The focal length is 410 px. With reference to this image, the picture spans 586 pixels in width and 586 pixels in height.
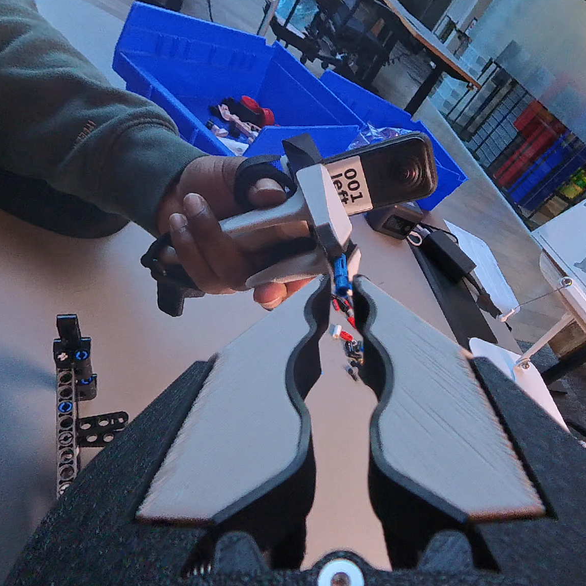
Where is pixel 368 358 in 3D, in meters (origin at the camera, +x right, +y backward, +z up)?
(0.020, -0.103, -0.017)

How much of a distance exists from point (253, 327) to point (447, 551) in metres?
0.069

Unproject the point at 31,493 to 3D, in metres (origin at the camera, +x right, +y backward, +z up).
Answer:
(-0.142, -0.241, -0.113)

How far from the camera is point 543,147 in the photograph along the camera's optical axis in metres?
4.531

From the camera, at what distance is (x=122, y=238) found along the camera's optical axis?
406 mm

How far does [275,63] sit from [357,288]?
2.344 feet

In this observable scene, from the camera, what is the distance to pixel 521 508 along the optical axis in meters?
0.058

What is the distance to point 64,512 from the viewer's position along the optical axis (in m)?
0.067

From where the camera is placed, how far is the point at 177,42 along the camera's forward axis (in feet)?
1.903

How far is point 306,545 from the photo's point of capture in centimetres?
28.2

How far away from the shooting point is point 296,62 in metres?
0.712

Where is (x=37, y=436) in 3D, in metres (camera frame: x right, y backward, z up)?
(-0.150, -0.262, -0.088)

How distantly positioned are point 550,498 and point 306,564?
268 millimetres

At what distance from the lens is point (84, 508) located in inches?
2.64

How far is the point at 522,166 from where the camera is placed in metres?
4.730
